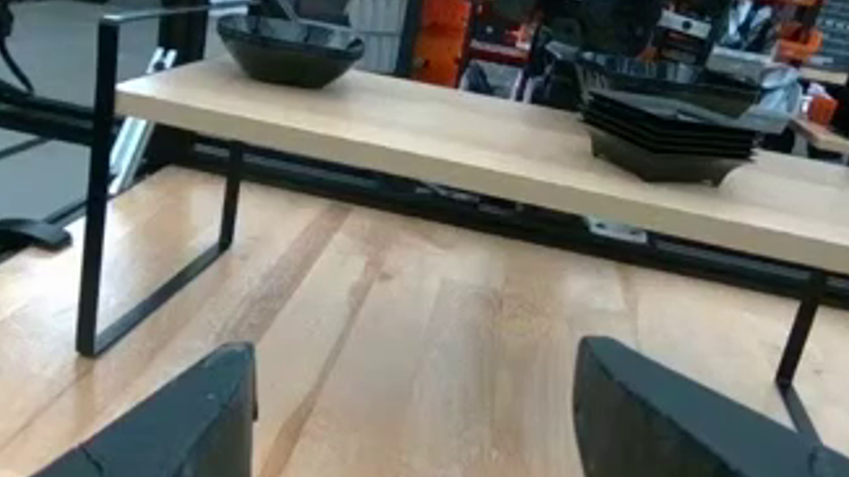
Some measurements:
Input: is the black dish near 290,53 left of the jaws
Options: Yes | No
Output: Yes
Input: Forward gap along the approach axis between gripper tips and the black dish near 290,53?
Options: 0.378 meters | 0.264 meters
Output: 0.378 meters
